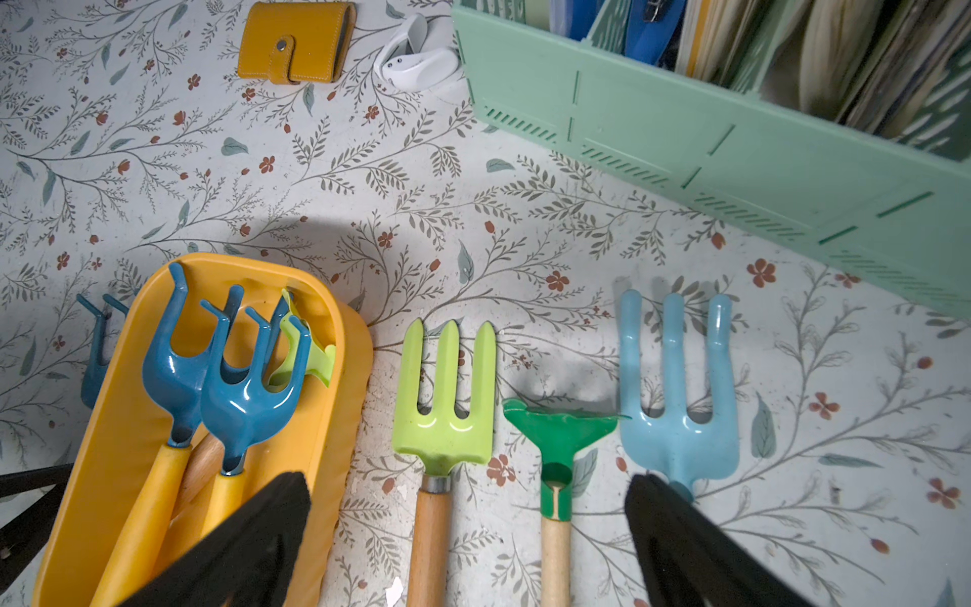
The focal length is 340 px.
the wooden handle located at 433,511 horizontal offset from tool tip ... left: 2.5 cm
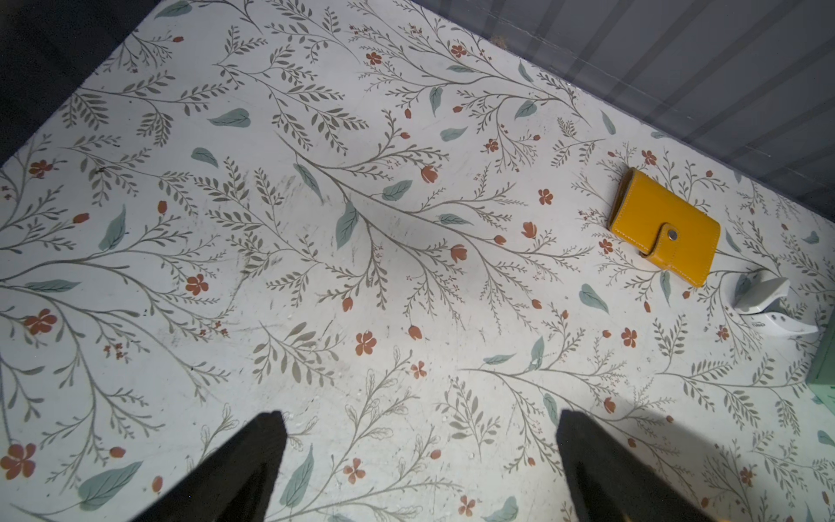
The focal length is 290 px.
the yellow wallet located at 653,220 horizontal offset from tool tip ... right: 23.0 cm
